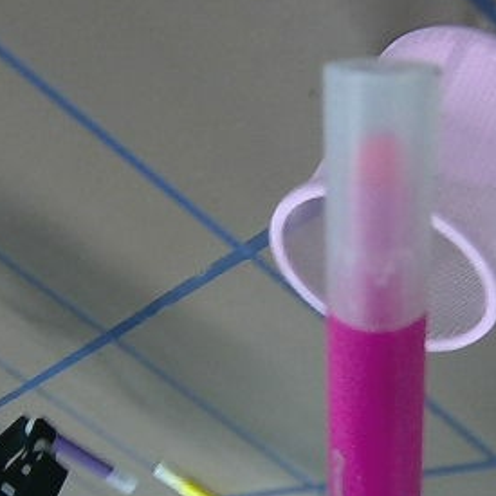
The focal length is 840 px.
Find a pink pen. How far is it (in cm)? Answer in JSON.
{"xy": [377, 101], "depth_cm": 11.4}
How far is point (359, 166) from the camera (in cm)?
11.8
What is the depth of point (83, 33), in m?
0.424
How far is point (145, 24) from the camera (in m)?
0.401
